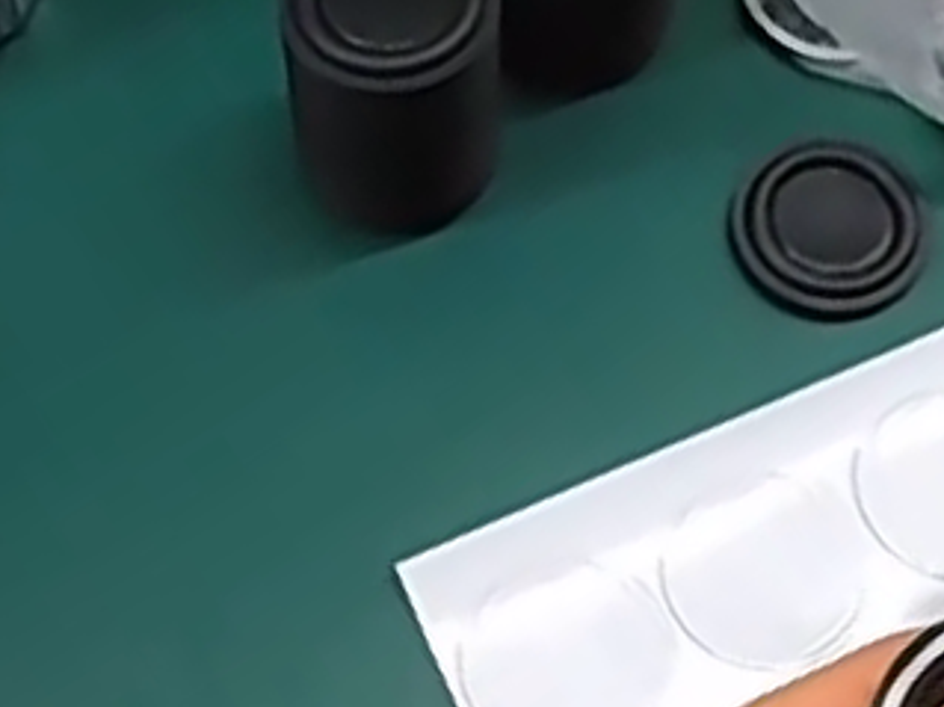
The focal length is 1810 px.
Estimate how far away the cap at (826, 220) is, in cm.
36.2
